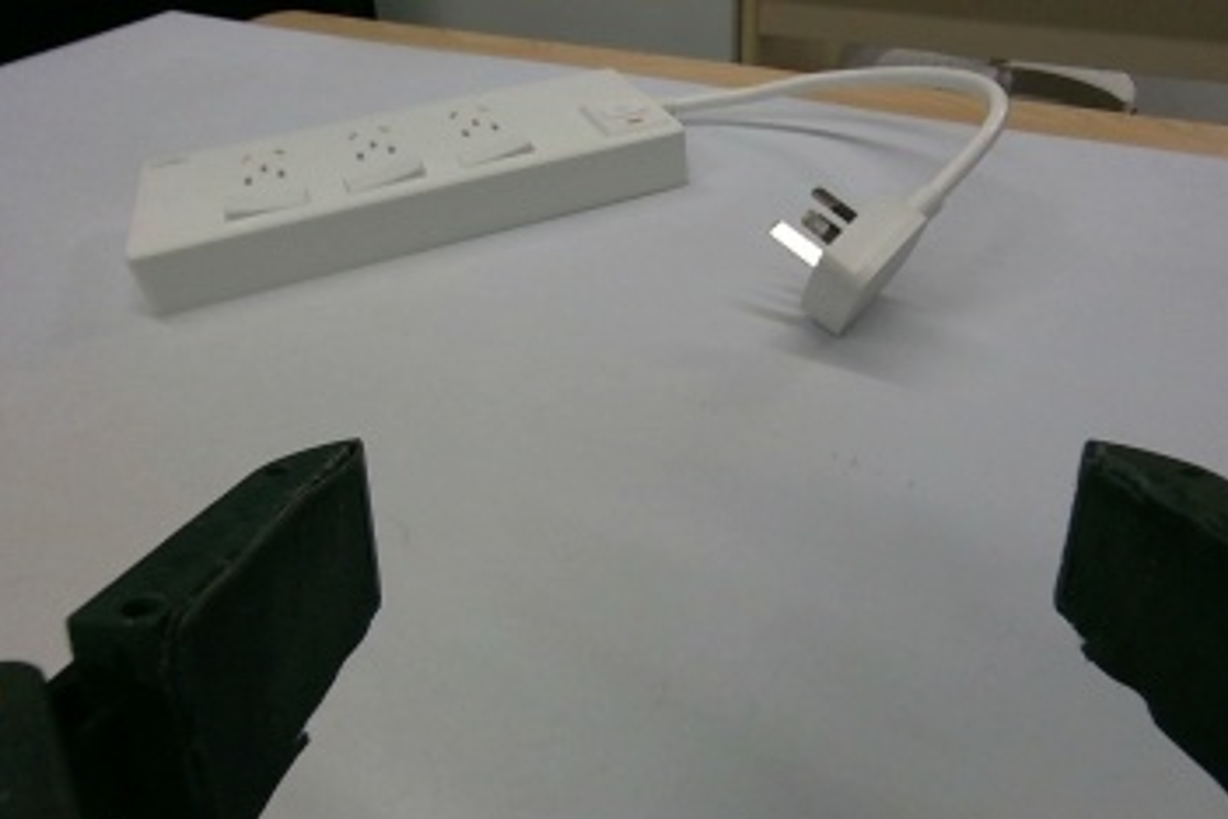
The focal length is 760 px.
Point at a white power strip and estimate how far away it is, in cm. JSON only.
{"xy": [274, 211], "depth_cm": 27.6}
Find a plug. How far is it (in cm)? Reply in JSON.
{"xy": [872, 236], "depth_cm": 21.8}
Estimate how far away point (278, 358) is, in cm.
25.1
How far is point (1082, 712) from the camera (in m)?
0.149
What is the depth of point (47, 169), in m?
0.379
